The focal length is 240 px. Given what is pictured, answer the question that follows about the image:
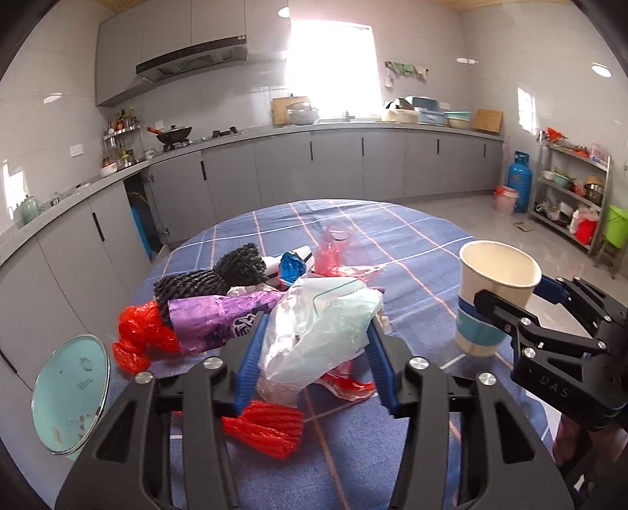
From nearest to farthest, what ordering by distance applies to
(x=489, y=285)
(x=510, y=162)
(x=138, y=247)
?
(x=489, y=285) → (x=138, y=247) → (x=510, y=162)

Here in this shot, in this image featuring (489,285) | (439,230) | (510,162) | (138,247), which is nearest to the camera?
(489,285)

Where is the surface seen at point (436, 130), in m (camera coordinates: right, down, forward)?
(1.150, -1.210, 1.848)

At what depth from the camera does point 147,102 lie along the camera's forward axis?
4.893 feet

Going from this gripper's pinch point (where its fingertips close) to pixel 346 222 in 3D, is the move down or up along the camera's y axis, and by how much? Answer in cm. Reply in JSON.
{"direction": "up", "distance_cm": 10.4}

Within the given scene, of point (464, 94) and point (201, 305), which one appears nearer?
point (201, 305)

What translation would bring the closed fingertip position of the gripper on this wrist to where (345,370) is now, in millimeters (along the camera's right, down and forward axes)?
(26, 58, 53)

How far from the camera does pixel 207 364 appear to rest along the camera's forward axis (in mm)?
73

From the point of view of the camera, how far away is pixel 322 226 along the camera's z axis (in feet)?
1.491

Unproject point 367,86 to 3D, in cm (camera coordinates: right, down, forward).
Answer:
(54.2, -176.6, 199.1)

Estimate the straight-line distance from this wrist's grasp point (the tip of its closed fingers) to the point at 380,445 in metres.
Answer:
0.110

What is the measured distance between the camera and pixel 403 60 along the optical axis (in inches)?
74.24

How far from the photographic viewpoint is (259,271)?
0.215m

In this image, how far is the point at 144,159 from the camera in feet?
5.182

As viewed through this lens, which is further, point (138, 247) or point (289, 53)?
point (289, 53)

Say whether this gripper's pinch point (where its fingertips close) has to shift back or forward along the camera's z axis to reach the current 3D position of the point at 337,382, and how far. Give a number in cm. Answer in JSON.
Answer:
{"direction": "forward", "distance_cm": 4.5}

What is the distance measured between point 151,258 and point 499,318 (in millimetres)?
1789

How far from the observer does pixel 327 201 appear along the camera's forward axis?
56.4 centimetres

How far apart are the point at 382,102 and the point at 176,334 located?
2.723m

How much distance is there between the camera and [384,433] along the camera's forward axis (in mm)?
139

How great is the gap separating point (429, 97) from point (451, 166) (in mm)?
960

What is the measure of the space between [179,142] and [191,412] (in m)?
2.079

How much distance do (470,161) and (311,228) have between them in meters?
2.603

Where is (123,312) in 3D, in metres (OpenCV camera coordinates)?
(-0.194, 0.055, 0.185)

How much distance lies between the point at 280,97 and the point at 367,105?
884 mm

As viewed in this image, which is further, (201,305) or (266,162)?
(266,162)

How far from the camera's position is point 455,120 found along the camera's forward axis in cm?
196.2
